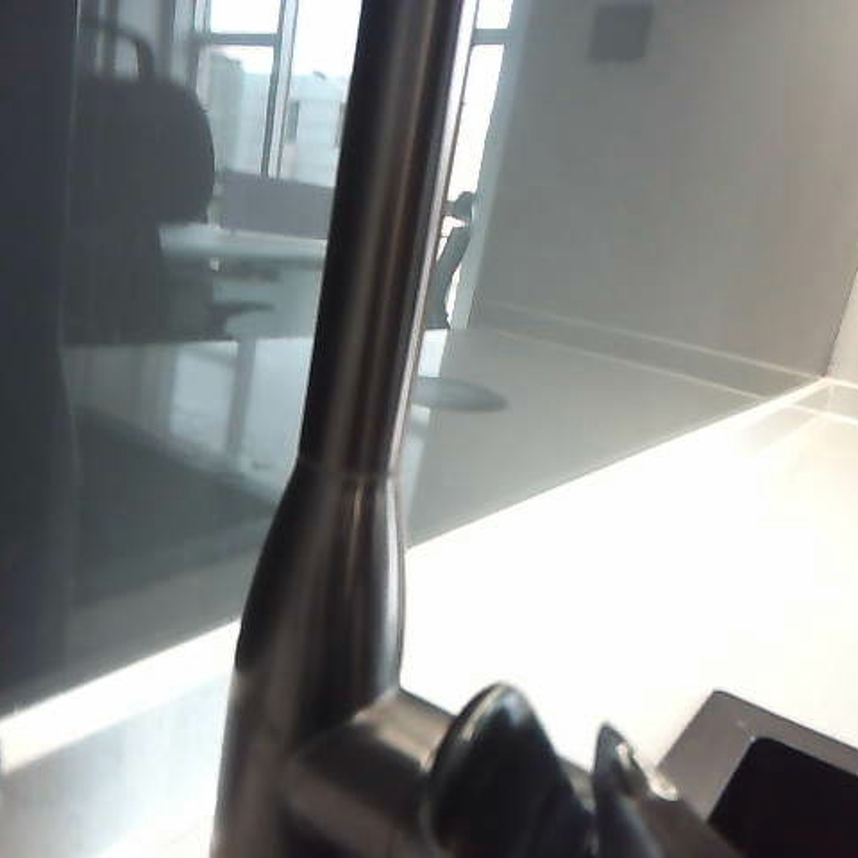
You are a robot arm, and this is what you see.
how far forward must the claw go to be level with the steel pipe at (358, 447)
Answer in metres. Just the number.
0.088
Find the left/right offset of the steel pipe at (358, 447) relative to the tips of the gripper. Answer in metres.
0.006 right
